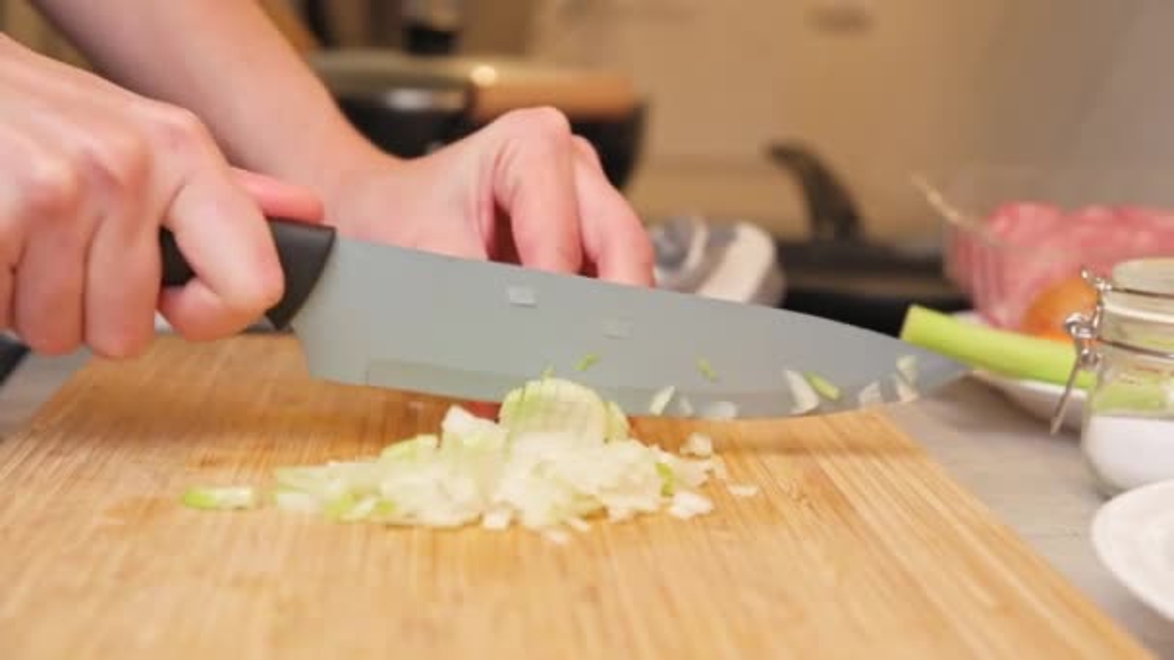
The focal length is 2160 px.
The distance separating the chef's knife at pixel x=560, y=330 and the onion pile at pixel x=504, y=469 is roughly 64 millimeters.
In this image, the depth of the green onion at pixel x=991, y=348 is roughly 761 millimeters.
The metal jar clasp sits 707 millimeters from the camera.
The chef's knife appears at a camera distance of 704 millimeters.
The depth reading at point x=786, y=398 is 721 millimeters.
